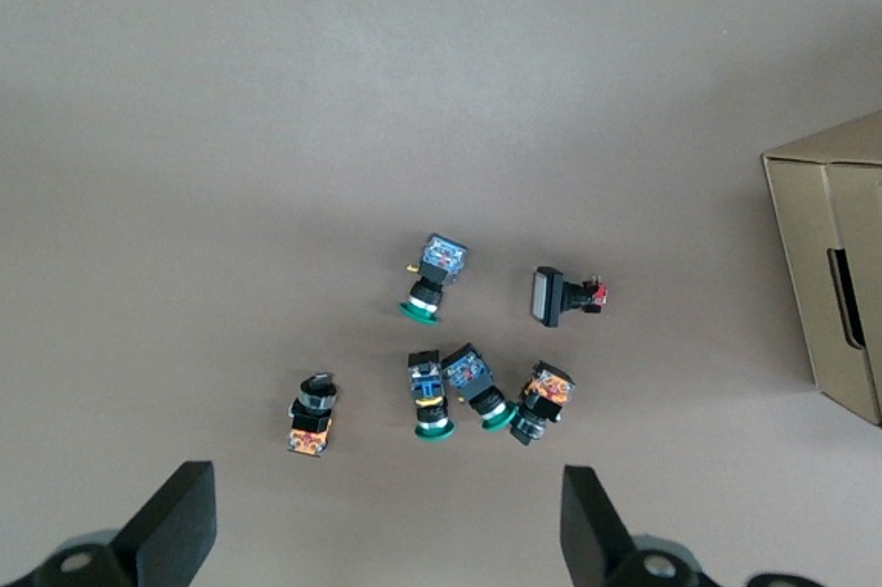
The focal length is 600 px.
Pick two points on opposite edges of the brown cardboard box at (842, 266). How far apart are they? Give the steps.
True size ≈ 24.8 cm
Edge pixels: (842, 126), (842, 403)
Apparent size = 403 - 126 = 277 px
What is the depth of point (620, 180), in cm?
54.1
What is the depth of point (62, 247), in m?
0.55
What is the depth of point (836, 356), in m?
0.52
